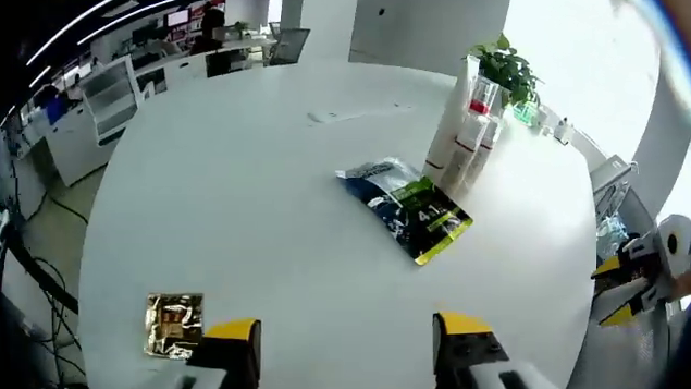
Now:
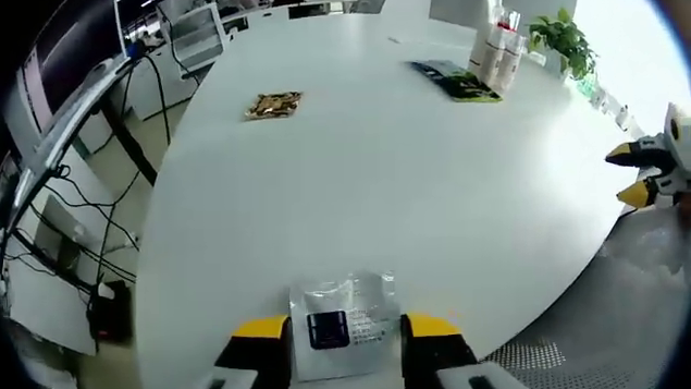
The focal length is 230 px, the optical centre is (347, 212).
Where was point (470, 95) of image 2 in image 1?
[435, 237]
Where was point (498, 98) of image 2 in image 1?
[468, 220]
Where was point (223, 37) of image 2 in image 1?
[138, 96]
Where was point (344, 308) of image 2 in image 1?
out of view
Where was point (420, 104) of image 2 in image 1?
[372, 298]
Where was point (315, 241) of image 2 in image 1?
out of view
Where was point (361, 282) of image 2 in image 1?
out of view
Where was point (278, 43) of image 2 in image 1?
[172, 136]
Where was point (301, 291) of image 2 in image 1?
out of view
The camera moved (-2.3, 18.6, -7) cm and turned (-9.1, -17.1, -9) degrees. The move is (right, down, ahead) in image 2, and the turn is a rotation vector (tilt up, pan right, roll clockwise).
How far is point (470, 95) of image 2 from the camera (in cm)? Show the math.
In image 1: (435, 237)
Lens distortion: too large to triangulate
Depth ≈ 27.1 cm
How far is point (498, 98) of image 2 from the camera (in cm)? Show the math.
In image 1: (468, 220)
Lens distortion: too large to triangulate
Depth ≈ 27.8 cm
